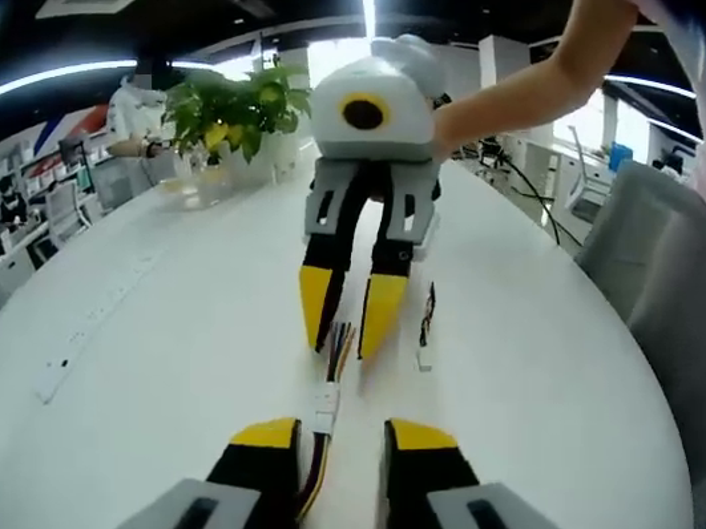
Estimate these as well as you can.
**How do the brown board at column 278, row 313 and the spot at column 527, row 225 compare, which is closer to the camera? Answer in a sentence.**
The camera can't see the brown board from here.

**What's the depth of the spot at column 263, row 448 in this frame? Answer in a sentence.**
From the look of it, the spot at column 263, row 448 is 7.8 centimeters from the camera.

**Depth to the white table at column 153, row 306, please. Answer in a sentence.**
In this image, the depth of the white table at column 153, row 306 is roughly 24.6 centimeters.

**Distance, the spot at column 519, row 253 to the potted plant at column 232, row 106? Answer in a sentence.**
Taking depth into account, the spot at column 519, row 253 and the potted plant at column 232, row 106 are 58.5 centimeters apart.

